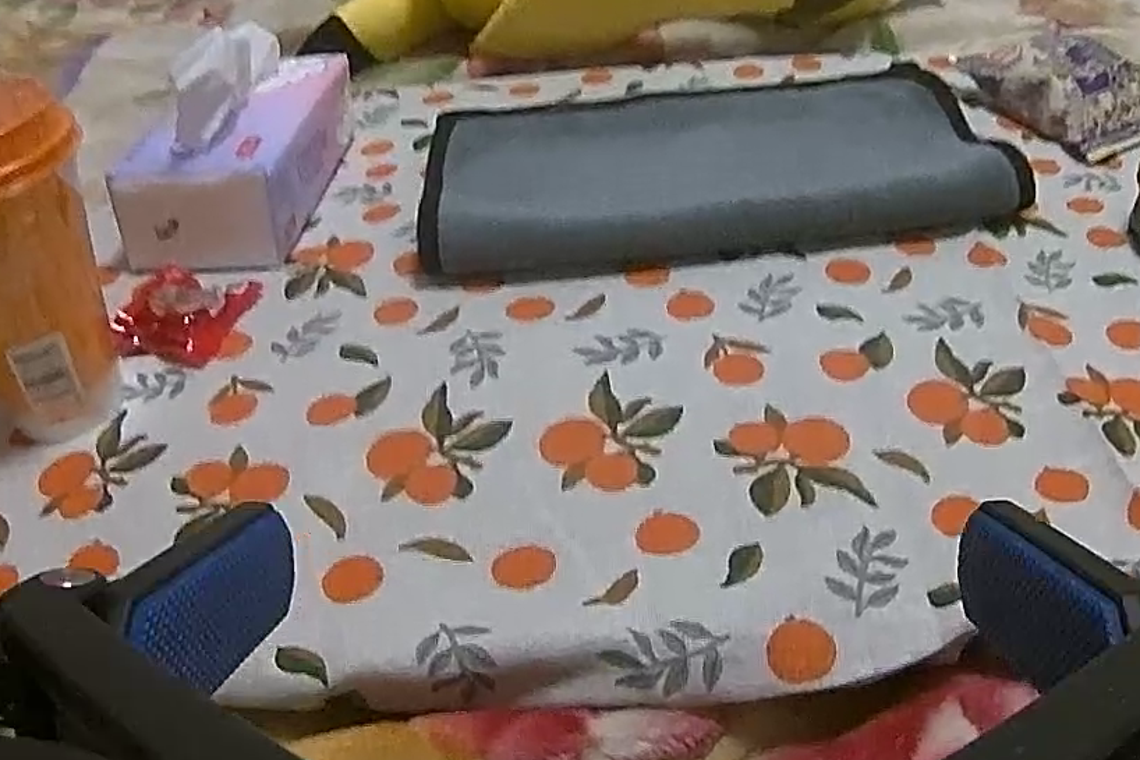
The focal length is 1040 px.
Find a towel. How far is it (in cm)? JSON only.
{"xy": [714, 177], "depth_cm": 52.1}
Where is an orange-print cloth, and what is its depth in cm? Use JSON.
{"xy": [623, 463], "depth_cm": 36.6}
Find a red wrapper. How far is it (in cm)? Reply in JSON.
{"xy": [184, 313], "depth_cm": 44.0}
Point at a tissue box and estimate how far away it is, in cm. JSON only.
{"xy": [233, 177], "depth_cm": 46.7}
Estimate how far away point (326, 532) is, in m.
0.340
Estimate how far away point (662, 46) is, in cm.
76.1
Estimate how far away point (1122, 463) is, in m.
0.343
